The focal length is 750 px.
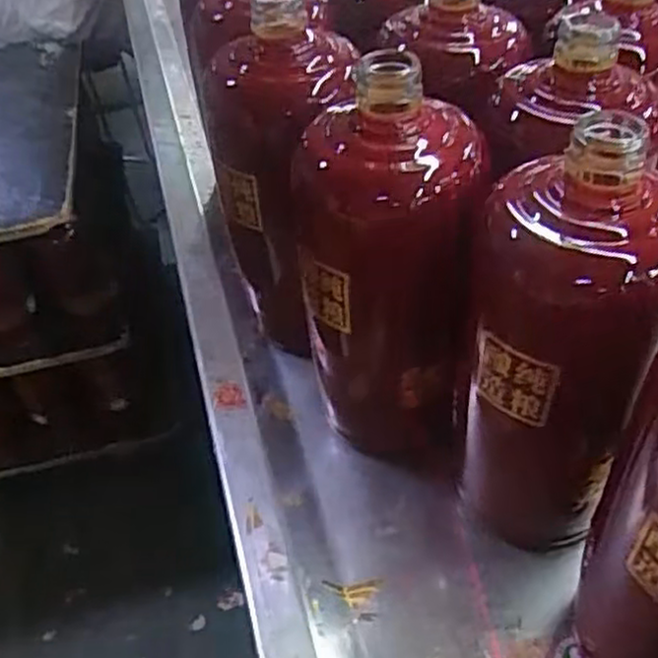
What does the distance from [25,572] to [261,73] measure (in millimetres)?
1057

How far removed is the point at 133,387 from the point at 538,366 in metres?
0.992

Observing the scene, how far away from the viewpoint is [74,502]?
1.201 meters

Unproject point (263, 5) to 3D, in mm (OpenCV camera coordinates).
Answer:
(-30, -149, 352)

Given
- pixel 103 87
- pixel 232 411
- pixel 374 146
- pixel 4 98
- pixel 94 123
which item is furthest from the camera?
pixel 103 87

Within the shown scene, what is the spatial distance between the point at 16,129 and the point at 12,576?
67.5cm

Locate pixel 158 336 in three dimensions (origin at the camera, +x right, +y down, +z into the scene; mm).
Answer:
(-252, 12, 1126)

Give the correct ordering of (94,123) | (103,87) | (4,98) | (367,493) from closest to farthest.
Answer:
(367,493) → (4,98) → (94,123) → (103,87)

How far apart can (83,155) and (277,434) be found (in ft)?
4.452

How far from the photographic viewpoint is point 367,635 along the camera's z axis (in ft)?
1.043

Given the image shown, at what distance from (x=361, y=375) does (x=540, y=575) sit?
138mm

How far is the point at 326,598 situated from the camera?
331 mm

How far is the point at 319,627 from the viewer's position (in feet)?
1.048

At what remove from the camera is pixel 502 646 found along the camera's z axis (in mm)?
309

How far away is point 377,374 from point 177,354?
0.789 m

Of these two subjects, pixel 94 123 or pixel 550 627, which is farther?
pixel 94 123

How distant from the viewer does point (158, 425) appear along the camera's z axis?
3.924 ft

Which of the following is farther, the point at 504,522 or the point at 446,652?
the point at 504,522

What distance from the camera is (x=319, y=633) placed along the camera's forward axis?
12.47 inches

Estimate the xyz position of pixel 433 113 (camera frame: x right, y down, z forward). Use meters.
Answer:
(0.042, -0.085, 0.300)

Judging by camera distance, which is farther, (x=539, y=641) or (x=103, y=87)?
(x=103, y=87)

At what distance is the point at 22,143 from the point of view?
1077 mm

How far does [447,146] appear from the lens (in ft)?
0.971
